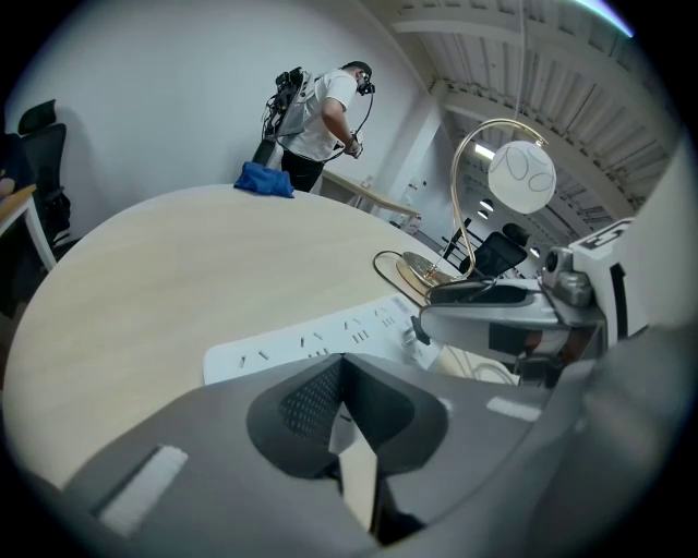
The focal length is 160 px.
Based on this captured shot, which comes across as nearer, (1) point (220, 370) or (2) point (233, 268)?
(1) point (220, 370)

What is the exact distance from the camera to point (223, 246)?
178 mm

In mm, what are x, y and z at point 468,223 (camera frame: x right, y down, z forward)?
(3541, -1528, 3986)

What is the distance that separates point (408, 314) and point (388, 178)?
8.921ft

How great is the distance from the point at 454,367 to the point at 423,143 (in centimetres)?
307.5

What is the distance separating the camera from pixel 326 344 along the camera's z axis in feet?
0.37

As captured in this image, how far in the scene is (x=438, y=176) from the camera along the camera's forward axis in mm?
3295

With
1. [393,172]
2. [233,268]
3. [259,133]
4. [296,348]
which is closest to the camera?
[296,348]

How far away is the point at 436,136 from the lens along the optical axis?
2.32 m

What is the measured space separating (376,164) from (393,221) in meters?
1.25

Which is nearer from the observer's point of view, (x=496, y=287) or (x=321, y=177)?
(x=496, y=287)

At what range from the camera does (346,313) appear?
14.3 cm

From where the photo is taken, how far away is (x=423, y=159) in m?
2.59

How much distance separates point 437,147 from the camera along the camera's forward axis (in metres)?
2.56

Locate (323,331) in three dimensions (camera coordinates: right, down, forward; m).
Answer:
(-0.017, 0.041, 0.119)

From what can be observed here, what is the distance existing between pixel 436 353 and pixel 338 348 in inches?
4.16

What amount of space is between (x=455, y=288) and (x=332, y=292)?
0.14 m

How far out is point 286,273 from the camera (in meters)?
0.19

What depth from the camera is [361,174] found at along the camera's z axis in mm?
2077

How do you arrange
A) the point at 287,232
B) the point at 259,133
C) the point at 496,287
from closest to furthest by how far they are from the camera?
the point at 496,287
the point at 287,232
the point at 259,133

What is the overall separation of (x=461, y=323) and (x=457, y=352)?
0.15 metres

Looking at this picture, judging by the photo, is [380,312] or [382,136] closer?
[380,312]

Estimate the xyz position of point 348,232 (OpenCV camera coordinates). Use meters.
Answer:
(0.006, -0.106, 0.385)
